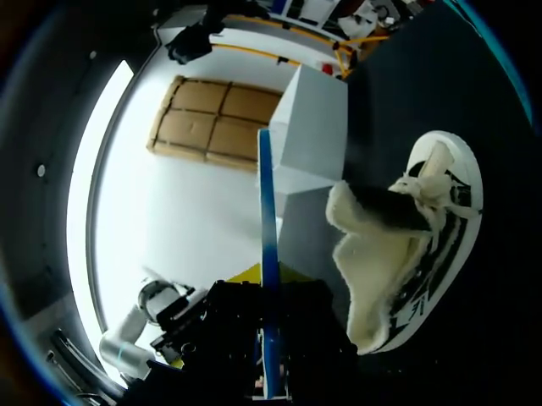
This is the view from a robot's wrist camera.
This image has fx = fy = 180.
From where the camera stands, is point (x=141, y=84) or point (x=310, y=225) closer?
point (x=310, y=225)

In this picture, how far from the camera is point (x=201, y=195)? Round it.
around 1.45 m

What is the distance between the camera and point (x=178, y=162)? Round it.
around 1.41 m

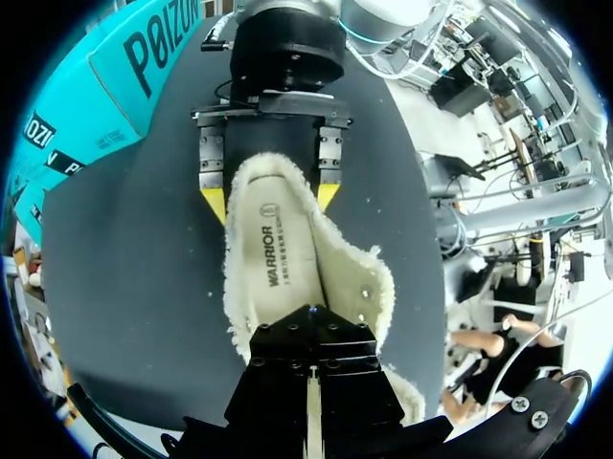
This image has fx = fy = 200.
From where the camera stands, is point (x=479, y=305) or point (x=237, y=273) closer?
point (x=237, y=273)

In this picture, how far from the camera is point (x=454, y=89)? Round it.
around 1.16 m

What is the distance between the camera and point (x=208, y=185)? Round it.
around 0.14 m

